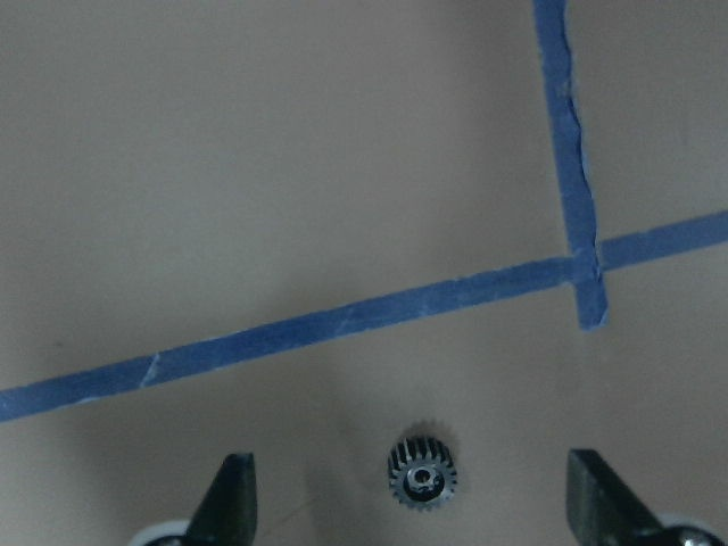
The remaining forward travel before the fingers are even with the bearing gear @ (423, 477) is 0.013 metres.
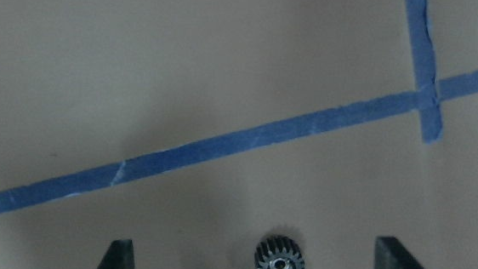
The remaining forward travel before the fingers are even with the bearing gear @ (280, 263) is 0.022 metres.
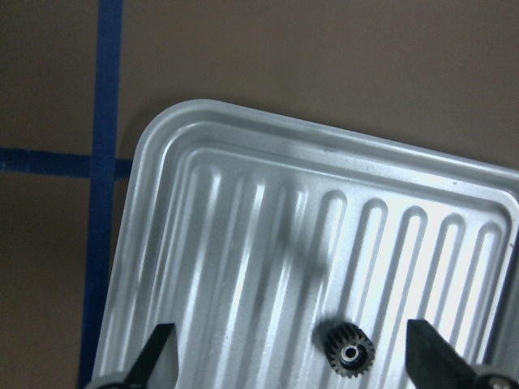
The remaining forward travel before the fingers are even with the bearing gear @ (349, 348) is 0.015 metres.
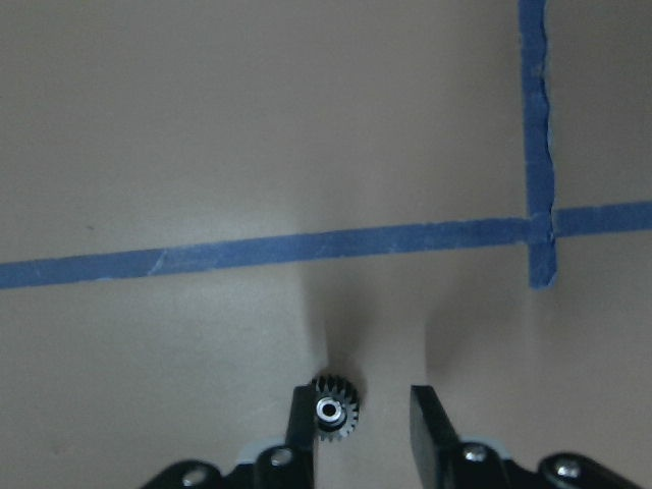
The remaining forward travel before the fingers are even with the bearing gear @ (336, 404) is 0.015 metres.
